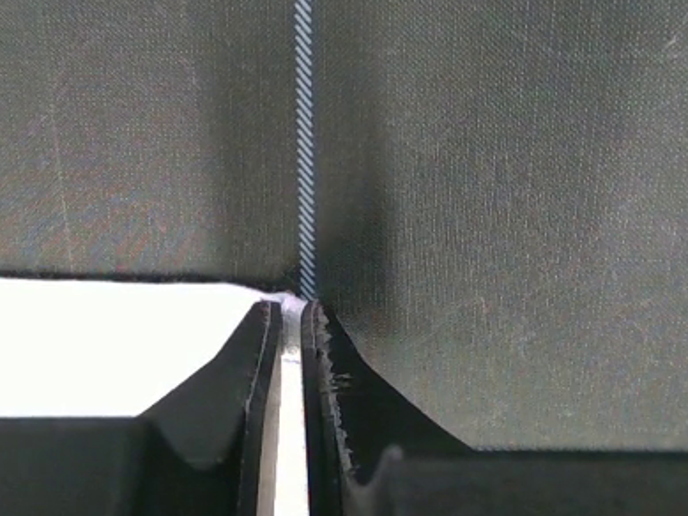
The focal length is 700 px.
Which sits in front relative to the camera, point 388,39 or point 494,402?
Point 388,39, by the look of it.
Which sits in front relative to the camera, point 391,426 or point 110,156?
Point 391,426, by the look of it.
Distance from camera to point 9,380: does it exceed 400 millimeters? (Y/N)
N
Depth estimate for point 73,181, please. Answer in millimeters. No need to be exact.
About 149 millimeters.
Checking: how far is point 639,402 from my camera right now (millimeters)? No need to be exact.
Around 154 millimeters.
